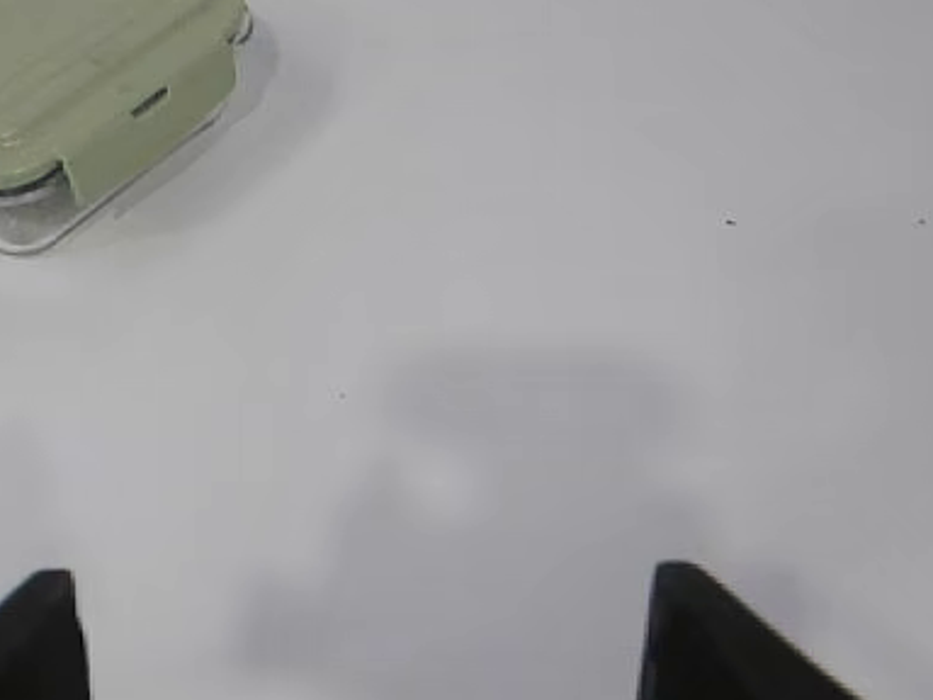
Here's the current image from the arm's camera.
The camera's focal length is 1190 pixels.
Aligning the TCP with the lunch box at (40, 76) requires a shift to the left.
